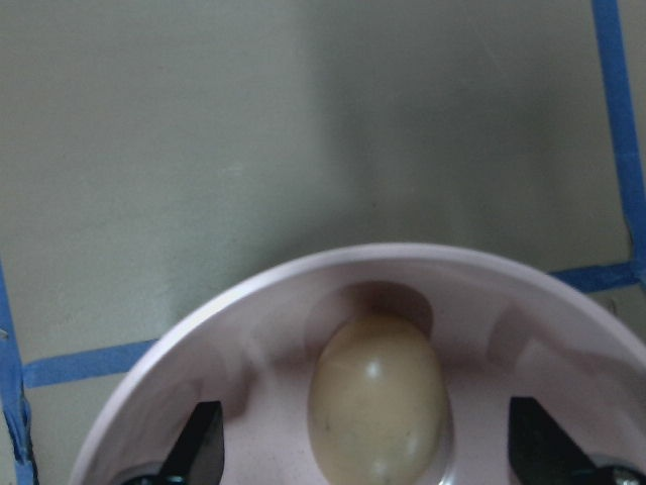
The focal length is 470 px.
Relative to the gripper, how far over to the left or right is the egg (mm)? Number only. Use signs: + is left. -3
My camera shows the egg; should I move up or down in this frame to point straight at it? up
